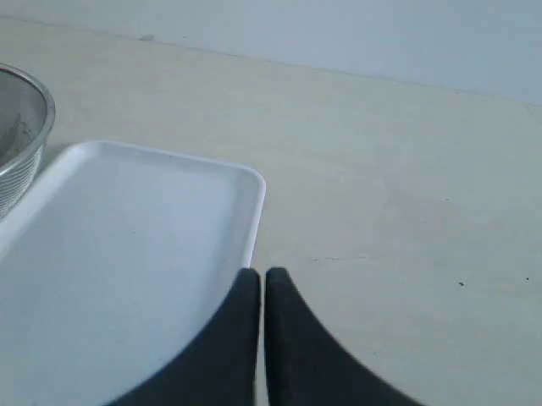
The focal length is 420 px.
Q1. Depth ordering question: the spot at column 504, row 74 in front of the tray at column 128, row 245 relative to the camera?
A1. no

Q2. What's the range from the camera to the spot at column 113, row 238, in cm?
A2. 32.2 cm

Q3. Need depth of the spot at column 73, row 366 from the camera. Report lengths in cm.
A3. 24.7 cm

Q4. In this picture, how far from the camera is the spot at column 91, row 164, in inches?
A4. 15.1 in

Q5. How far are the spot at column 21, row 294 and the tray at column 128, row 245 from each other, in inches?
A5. 2.9 in

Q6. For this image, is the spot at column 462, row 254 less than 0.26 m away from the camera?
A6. no

